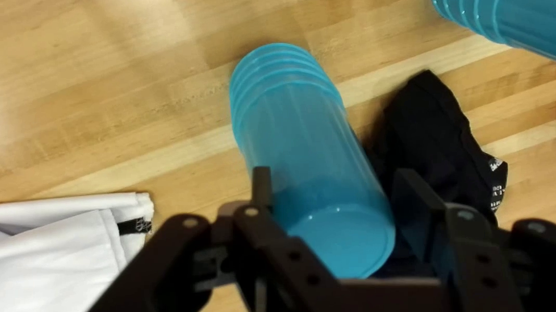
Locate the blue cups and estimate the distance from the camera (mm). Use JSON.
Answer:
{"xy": [297, 135], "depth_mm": 183}

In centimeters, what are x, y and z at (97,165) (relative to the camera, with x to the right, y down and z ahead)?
(-15.4, 0.8, 32.2)

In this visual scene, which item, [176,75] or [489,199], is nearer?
[176,75]

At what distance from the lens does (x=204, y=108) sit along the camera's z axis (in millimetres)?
311

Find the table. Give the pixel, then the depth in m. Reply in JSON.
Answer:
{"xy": [63, 94], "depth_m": 0.280}

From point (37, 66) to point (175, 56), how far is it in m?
0.095

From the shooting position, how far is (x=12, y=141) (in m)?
0.293

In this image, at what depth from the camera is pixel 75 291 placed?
1.223ft

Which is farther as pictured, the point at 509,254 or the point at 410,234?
the point at 410,234

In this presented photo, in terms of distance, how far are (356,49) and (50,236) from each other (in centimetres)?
29.5

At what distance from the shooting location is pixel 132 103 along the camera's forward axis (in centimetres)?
29.5

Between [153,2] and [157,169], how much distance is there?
0.144m

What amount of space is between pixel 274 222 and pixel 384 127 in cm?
23.6

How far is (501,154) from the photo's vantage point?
1.374 ft

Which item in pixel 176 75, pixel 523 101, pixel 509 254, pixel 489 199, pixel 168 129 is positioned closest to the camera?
pixel 509 254

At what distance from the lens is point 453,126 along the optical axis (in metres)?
0.338

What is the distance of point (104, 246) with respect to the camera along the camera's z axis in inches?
13.68

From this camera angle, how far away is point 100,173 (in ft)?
1.075

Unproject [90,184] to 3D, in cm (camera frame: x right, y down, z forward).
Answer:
(-16.5, 2.5, 33.2)
